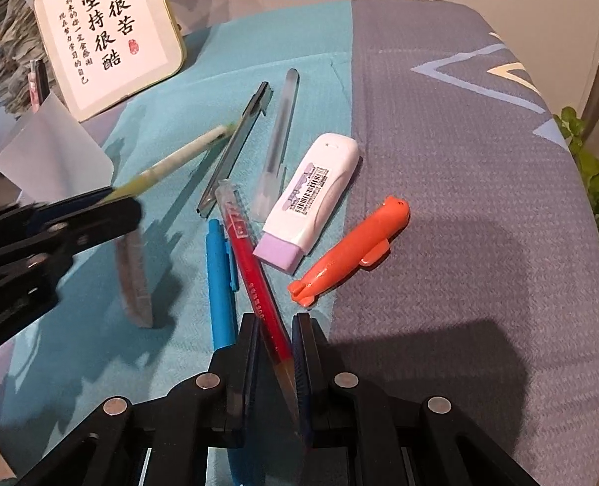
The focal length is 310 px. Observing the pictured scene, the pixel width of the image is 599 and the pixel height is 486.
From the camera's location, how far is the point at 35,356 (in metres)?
0.15

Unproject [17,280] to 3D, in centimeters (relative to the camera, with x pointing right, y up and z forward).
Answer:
(-8.8, -1.2, 6.5)

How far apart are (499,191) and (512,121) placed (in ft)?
0.22

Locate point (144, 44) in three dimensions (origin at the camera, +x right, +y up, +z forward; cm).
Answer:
(-17.5, 23.5, 26.6)

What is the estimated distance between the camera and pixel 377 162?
16.4 centimetres

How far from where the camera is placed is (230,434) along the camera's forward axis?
0.06 meters

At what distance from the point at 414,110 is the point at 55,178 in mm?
263

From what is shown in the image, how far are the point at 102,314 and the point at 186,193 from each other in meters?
0.10

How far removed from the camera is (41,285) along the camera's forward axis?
72mm

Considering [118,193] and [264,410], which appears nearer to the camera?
[264,410]

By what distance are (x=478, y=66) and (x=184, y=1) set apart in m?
0.61

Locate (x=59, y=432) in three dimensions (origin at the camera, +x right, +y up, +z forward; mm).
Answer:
(-149, -122, 119)

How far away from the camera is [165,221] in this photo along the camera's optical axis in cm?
18.0

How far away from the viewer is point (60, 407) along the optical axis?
0.13 metres

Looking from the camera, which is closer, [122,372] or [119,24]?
[122,372]

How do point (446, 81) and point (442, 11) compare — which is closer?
point (446, 81)

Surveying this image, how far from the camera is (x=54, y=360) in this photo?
147mm

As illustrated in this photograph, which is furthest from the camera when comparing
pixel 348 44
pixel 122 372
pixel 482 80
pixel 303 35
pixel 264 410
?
pixel 303 35

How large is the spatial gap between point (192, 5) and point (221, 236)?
2.076 feet

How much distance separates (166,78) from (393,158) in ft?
0.94

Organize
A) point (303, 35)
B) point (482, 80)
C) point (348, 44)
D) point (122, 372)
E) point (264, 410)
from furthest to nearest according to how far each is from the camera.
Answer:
point (303, 35) > point (348, 44) > point (482, 80) > point (122, 372) > point (264, 410)

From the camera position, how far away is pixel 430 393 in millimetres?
102

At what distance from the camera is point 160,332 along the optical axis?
14.2 centimetres
